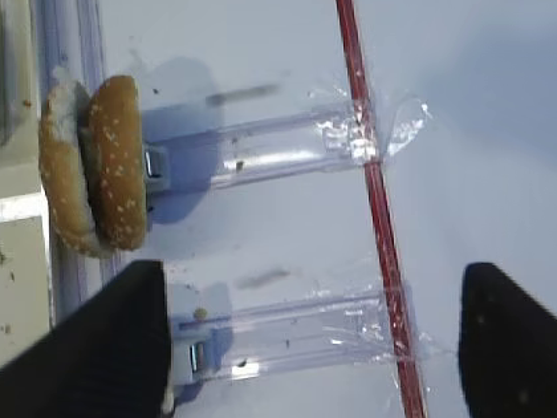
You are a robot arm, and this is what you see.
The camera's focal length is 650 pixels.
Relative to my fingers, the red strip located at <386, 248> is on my right.
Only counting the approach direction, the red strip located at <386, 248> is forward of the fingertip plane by 22.5 cm.
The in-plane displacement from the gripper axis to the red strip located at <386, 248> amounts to 4.3 cm right and 12.6 cm down.
